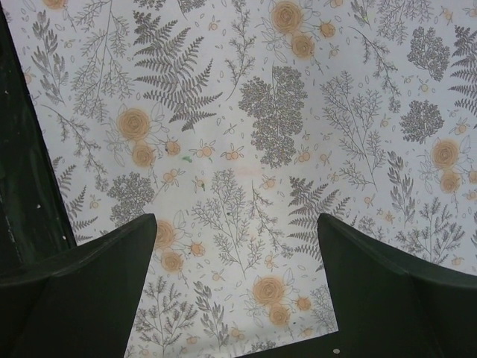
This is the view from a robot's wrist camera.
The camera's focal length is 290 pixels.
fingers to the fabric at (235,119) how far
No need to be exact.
about 10 inches
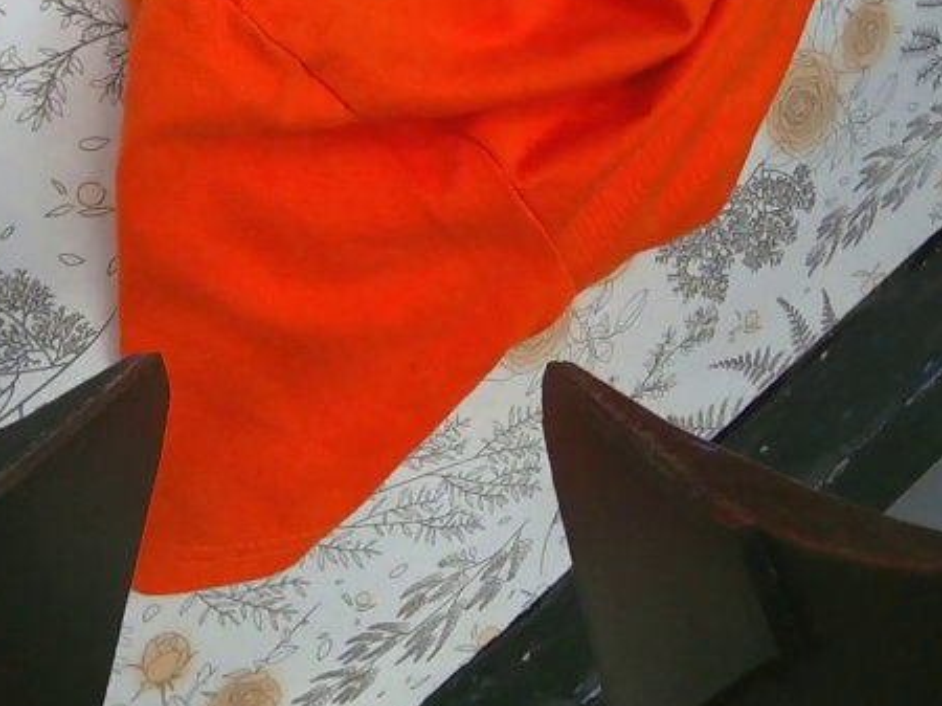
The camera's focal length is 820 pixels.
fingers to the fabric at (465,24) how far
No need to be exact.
about 4 inches
